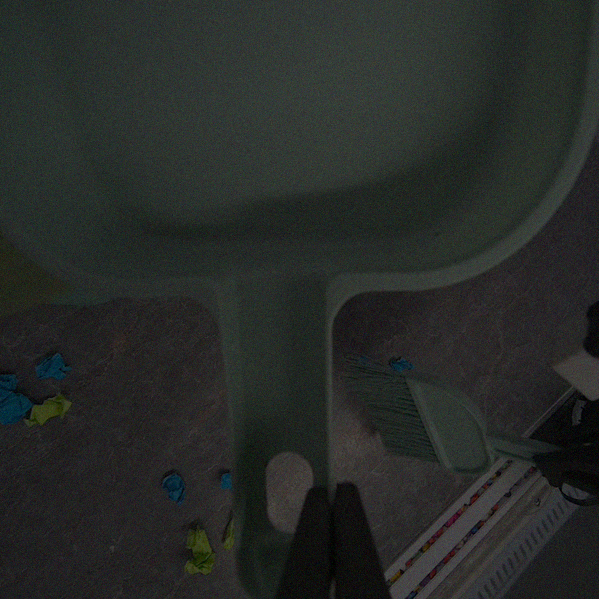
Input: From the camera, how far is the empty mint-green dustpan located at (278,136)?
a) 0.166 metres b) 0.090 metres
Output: b) 0.090 metres
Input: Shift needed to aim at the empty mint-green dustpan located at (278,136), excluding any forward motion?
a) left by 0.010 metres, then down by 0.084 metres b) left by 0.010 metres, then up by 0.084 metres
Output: b) left by 0.010 metres, then up by 0.084 metres
